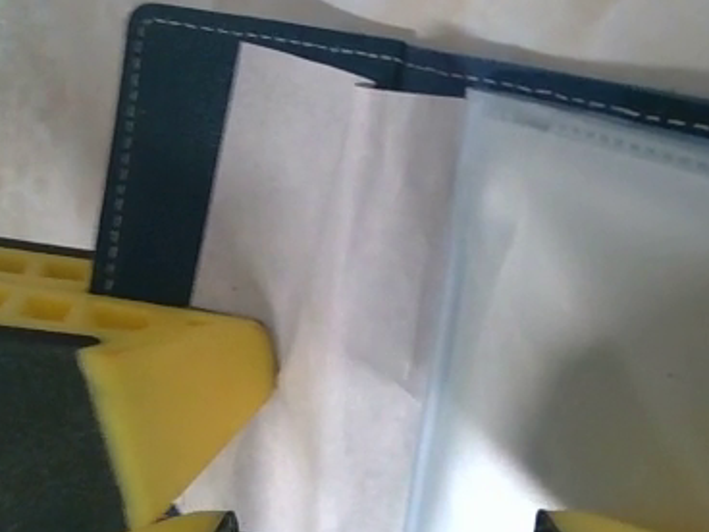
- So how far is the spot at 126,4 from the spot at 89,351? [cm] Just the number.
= 11.9
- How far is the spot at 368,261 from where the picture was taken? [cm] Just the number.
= 13.0
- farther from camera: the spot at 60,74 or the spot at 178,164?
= spot at 60,74
